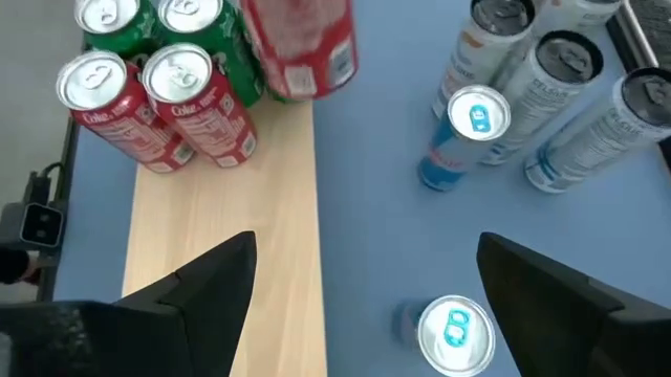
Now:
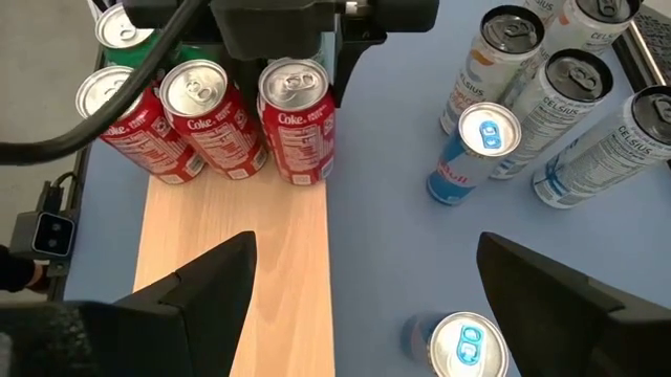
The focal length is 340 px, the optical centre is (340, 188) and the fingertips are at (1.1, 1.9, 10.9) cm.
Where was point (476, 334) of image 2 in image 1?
[463, 317]
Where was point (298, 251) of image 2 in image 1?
[288, 240]
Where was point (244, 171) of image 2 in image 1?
[233, 158]
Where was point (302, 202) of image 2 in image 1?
[292, 190]
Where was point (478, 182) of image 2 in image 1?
[469, 168]
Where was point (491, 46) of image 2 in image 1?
[481, 28]
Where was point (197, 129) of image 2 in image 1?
[182, 115]
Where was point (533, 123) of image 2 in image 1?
[523, 106]
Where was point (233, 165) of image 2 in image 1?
[221, 153]
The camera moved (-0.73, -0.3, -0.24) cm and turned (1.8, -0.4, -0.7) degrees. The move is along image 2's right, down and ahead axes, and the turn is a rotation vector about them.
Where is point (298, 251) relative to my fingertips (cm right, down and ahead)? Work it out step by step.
Same point in image 1: (288, 240)
Lens distortion: small
Without the rotation = (288, 240) rotated by (-1.8, 0.4, 0.7) degrees = (289, 250)
Parallax in x = 289 - 298 = -9 px, too small to triangulate
Estimated depth ≈ 34.1 cm
Right of the camera = (x - centre x) · depth / focal length = (298 - 340) · 34.1 / 340 = -4.2 cm
Down from the camera = (y - centre y) · depth / focal length = (251 - 188) · 34.1 / 340 = 6.3 cm
Offset = (right, down, depth) - fingertips = (-4.2, 6.3, 34.1) - (1.1, 1.9, 10.9) = (-5.3, 4.4, 23.2) cm
Between the fingers? no
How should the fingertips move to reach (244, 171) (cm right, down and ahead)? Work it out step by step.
Same point in image 1: (233, 158)
Lens distortion: small
Without the rotation = (233, 158) rotated by (-1.8, 0.4, 0.7) degrees = (236, 168)
Parallax in x = 236 - 244 = -8 px, too small to triangulate
Estimated depth ≈ 34.9 cm
Right of the camera = (x - centre x) · depth / focal length = (244 - 340) · 34.9 / 340 = -9.9 cm
Down from the camera = (y - centre y) · depth / focal length = (171 - 188) · 34.9 / 340 = -1.7 cm
Offset = (right, down, depth) - fingertips = (-9.9, -1.7, 34.9) - (1.1, 1.9, 10.9) = (-11.0, -3.6, 24.0) cm
Between the fingers? no
